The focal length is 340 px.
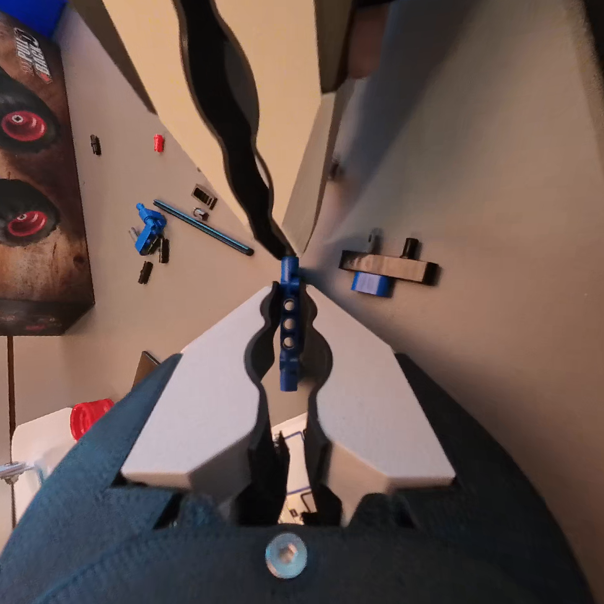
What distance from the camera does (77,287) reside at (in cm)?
26.1

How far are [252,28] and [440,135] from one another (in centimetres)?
8.1

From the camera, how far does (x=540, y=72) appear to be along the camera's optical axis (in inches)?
4.63

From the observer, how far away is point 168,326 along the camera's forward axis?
0.706 feet

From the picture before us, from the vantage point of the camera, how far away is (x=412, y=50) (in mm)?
141

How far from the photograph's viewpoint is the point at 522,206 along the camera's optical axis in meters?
0.117

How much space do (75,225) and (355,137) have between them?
245 millimetres

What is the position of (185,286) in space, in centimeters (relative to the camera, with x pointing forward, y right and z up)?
(20.8, -7.3, 0.9)

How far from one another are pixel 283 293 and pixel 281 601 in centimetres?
10.8

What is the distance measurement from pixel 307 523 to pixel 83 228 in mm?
281

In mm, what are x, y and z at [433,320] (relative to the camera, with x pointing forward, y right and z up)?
(129, 49, -7)

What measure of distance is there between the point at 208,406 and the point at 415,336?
0.285 feet

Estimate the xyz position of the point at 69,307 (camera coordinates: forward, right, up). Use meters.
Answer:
(0.257, -0.182, -0.005)

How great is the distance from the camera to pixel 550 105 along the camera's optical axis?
0.115 metres

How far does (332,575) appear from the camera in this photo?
0.045m

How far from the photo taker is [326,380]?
8.4 cm

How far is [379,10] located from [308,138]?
0.115ft

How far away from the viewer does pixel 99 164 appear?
275mm
